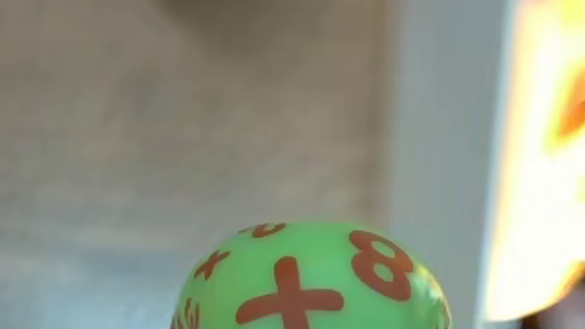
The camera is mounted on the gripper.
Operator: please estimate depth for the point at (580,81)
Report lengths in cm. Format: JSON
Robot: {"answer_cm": 21.4}
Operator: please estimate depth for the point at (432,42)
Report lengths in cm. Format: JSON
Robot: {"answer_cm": 22.0}
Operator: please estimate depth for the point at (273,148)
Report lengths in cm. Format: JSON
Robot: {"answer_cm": 26.2}
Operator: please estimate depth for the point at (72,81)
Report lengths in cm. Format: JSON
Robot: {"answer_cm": 24.2}
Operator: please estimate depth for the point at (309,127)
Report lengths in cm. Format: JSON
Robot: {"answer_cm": 26.5}
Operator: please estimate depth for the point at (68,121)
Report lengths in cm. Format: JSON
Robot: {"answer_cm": 24.3}
